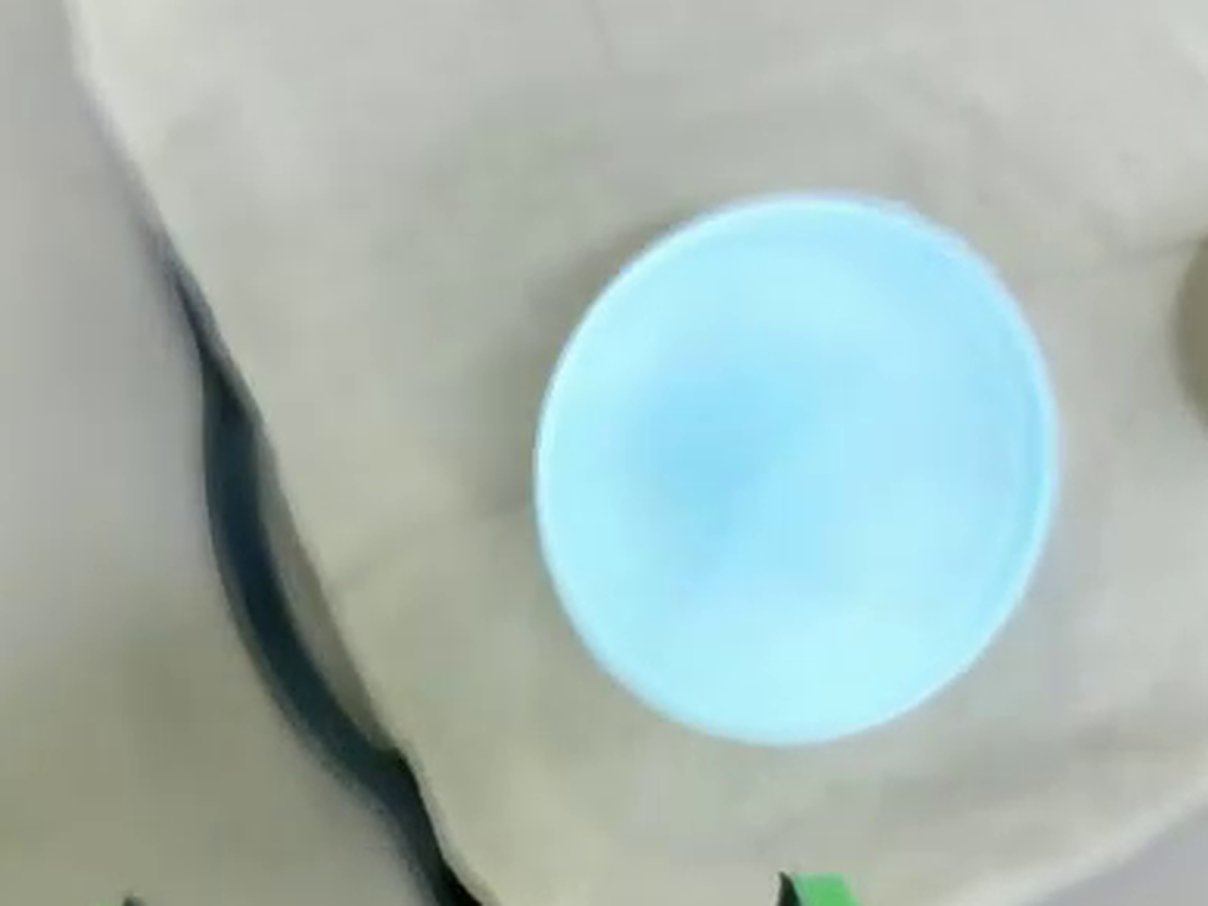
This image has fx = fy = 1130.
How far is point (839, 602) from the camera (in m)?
0.233
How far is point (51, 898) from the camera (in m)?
0.284
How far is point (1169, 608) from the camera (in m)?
0.305
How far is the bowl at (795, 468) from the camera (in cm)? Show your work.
True size ≈ 11.3 cm
Opposite edges: (795, 197), (795, 742)
Apparent size = 742 - 197 = 545 px
Distance = focal length · true size / apparent size = 1130 · 11.3 / 545 = 23.4 cm
